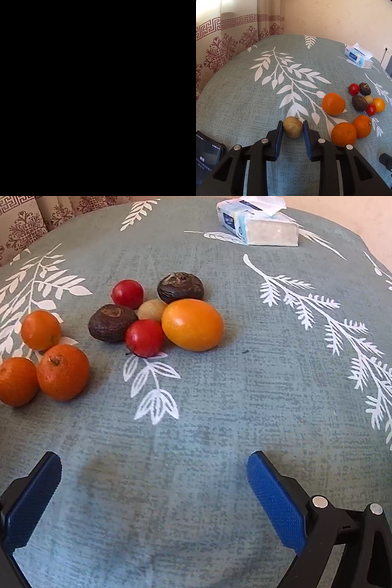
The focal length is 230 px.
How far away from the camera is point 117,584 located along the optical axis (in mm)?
80

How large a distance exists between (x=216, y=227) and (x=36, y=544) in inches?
17.96

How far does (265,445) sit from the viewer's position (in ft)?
0.416

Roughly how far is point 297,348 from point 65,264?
33.0cm

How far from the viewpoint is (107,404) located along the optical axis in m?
0.143

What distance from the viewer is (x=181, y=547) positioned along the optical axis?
0.093 metres

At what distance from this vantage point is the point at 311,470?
11.7 cm

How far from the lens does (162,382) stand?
6.00 inches

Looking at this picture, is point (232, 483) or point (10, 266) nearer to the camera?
point (232, 483)

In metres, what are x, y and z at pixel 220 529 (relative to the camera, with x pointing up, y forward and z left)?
(-0.067, 0.099, -0.015)

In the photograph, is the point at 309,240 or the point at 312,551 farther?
the point at 309,240

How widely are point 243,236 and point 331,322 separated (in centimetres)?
18.4

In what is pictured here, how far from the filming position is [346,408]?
138 mm

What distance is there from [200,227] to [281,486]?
15.39 inches

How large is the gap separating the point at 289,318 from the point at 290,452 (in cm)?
12.0

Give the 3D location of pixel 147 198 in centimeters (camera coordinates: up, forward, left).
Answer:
(92.3, 79.3, 17.6)

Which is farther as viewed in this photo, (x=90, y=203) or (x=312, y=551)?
(x=90, y=203)

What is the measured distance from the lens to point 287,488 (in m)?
0.080

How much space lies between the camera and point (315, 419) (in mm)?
135

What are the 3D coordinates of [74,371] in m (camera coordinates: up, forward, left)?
(0.013, 0.132, 0.076)

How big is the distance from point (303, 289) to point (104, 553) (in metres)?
0.281

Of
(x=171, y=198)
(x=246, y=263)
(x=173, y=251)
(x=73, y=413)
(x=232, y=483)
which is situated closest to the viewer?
(x=232, y=483)

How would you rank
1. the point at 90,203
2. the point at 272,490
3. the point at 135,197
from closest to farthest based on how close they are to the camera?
the point at 272,490 < the point at 90,203 < the point at 135,197
